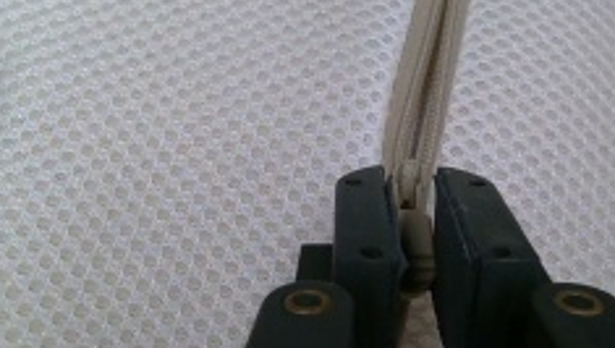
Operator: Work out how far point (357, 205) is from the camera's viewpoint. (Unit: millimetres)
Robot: 92 mm
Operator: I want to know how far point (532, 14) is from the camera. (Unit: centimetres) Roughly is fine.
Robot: 15 cm
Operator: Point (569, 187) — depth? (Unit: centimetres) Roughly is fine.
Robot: 13 cm
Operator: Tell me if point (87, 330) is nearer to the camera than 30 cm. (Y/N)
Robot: Y
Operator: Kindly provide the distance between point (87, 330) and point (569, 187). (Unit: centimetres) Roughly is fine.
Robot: 11 cm
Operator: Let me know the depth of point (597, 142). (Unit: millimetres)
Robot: 132 mm
